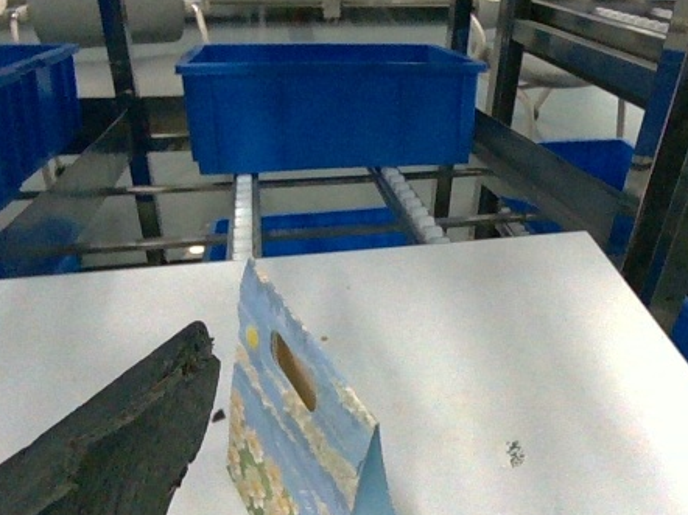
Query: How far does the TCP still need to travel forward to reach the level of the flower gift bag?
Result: 11 cm
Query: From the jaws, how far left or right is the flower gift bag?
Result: left by 6 cm
